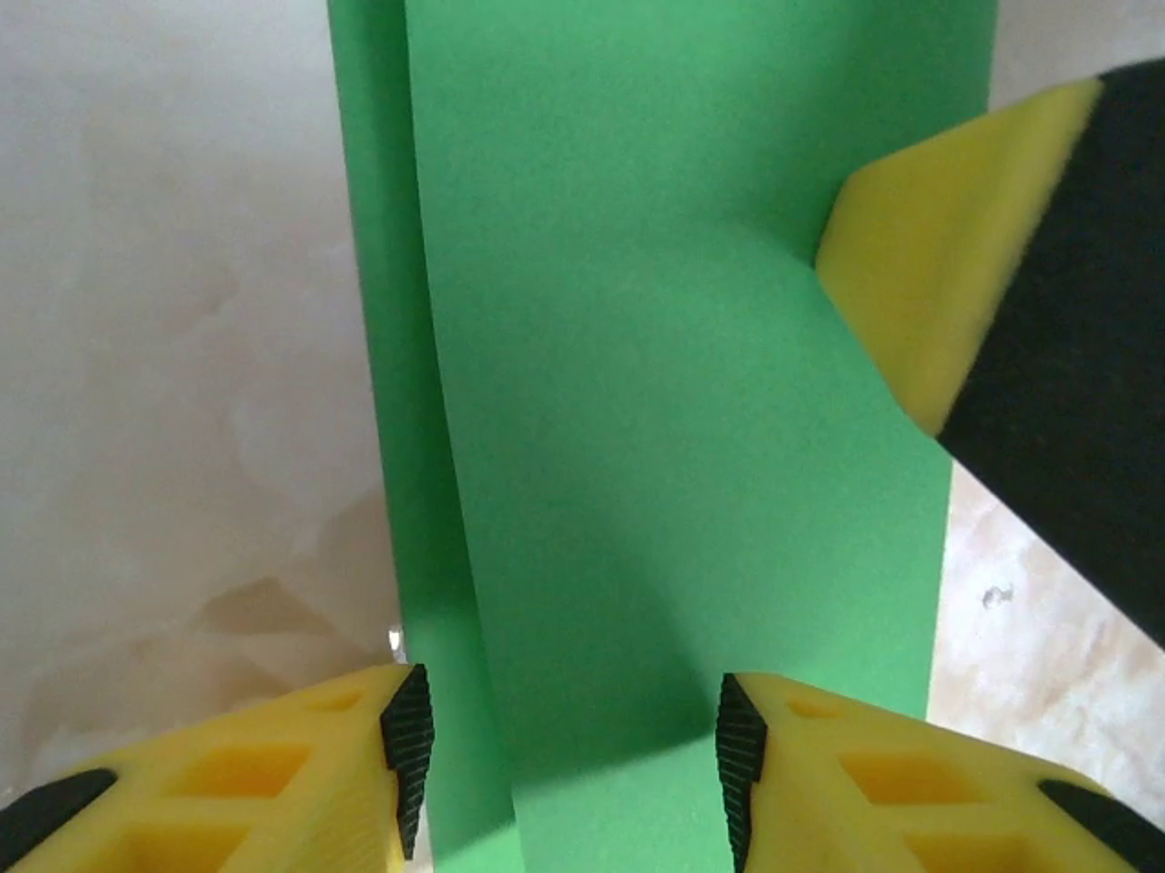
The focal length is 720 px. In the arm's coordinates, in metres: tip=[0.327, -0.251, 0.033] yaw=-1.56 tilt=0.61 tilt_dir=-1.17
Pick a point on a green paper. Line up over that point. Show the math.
Green paper: pixel (701, 491)
Going straight down, the gripper lands at: (571, 699)
Offset right in the picture: about 0.016 m
Offset up in the picture: about 0.028 m
Picture right, in the arm's axes = (cos(yaw), sin(yaw)) = (cos(-1.56), sin(-1.56)) = (0.011, -1.000)
Picture up, in the arm's axes = (-sin(yaw), cos(yaw)) = (1.000, 0.011)
Move = offset right * picture right + offset up * picture up = 0.016 * (0.011, -1.000) + 0.028 * (1.000, 0.011) = (0.028, -0.016) m
New position = tip + move = (0.327, -0.251) + (0.028, -0.016) = (0.355, -0.267) m
Length of the move = sqrt(0.028^2 + (-0.016)^2) = 0.032 m
Already lined up (within 0.02 m)? 0.032 >= 0.02, so no
